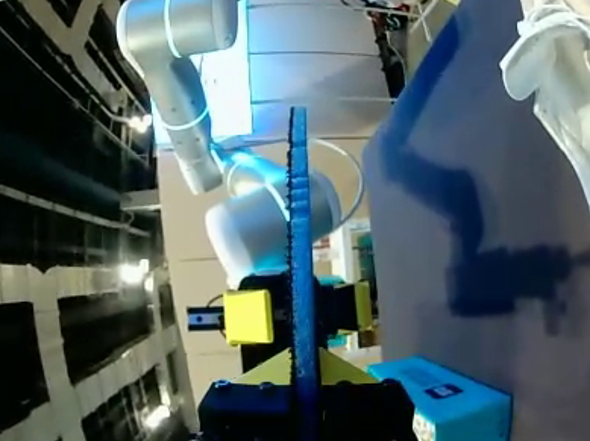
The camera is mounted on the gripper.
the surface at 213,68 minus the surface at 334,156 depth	-0.47 meters.
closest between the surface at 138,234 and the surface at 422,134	The surface at 422,134.
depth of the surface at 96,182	5.10 meters.
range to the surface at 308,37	2.37 meters.
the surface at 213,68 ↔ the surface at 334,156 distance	1.03 meters.
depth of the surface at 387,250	0.92 meters.
